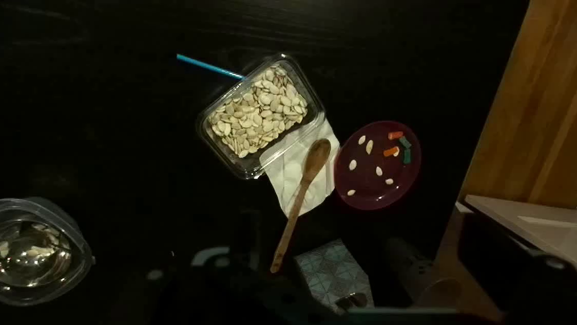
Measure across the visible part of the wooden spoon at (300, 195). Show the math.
Physical size ≈ 28.4 cm
Opposite edges: (270, 265), (325, 139)
Size in the image = √((325 - 270)² + (265 - 139)²) = 137 px
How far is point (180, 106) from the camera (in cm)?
60.7
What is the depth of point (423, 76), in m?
0.703
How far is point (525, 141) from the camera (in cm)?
185.4
